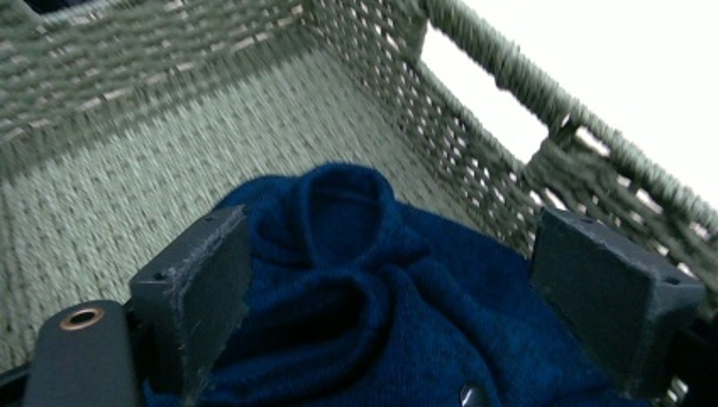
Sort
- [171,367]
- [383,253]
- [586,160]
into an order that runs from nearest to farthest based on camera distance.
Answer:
[171,367]
[586,160]
[383,253]

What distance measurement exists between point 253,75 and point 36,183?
0.537 feet

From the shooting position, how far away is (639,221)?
12.9cm

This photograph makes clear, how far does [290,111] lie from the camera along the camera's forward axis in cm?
27.1

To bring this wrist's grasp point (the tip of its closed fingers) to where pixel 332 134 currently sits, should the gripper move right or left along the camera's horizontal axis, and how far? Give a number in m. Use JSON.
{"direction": "left", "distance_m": 0.028}

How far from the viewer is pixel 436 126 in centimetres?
21.7

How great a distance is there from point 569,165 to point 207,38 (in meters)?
0.260

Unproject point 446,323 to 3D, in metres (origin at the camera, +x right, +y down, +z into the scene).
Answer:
(0.036, 0.049, 0.151)

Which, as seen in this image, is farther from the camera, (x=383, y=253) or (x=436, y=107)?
(x=436, y=107)

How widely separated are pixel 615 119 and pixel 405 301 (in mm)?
241

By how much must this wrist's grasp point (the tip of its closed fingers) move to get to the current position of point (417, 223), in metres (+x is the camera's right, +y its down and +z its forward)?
(0.023, 0.003, 0.093)

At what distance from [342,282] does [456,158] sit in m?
0.106

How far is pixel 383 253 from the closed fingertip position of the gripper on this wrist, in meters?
0.059

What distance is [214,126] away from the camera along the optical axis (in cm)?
26.6

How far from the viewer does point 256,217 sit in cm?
19.8

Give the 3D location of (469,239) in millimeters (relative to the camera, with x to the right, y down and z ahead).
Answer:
(61, 20, 203)

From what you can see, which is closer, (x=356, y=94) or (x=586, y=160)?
(x=586, y=160)

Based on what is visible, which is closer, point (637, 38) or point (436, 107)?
point (436, 107)

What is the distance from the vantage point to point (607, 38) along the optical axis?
0.318 metres

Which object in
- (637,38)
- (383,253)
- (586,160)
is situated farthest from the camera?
(637,38)

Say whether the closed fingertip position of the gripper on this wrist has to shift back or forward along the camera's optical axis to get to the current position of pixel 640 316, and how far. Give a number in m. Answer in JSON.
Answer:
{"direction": "back", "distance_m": 0.048}

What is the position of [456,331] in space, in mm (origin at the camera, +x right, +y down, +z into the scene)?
(39, 52, 149)

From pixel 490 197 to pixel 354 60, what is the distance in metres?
0.140

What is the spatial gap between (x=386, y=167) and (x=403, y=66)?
64mm

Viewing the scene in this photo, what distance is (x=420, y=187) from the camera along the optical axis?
239 millimetres

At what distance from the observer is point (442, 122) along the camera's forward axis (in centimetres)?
21.1

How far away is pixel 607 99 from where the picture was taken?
286 mm
